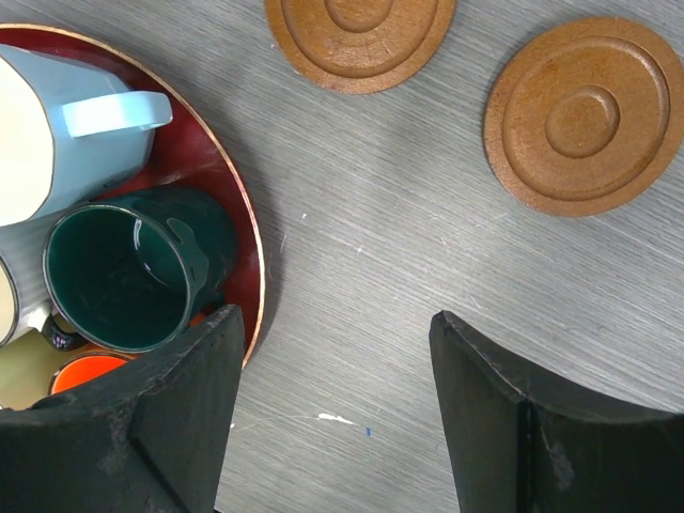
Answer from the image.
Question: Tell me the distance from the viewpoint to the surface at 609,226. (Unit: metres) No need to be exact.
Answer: about 0.29 metres

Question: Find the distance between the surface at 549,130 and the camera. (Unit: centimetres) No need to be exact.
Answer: about 27 centimetres

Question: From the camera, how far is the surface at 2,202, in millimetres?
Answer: about 216 millimetres

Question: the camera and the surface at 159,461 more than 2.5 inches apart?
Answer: yes

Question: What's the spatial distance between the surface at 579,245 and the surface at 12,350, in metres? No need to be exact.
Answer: about 0.36 metres

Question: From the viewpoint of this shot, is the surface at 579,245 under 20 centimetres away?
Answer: no

